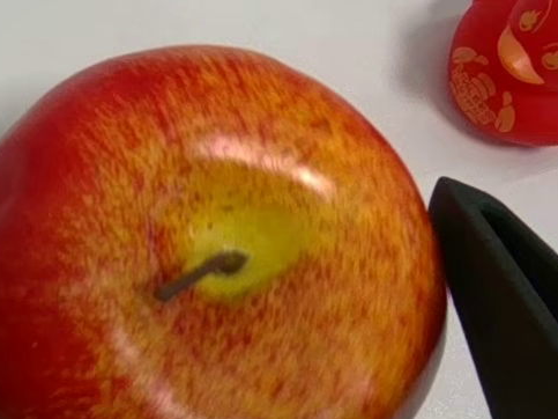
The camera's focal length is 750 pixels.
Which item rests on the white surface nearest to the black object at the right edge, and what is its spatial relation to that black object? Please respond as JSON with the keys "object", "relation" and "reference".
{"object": "apple", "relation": "next to", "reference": "black object"}
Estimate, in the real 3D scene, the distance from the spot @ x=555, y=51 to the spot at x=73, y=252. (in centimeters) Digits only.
13.2
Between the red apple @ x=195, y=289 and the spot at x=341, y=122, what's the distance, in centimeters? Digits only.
3.2
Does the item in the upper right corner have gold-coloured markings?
Yes, the item in the upper right corner has gold-coloured markings.
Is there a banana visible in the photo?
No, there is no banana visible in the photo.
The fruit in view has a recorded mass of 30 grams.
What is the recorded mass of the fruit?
30 grams
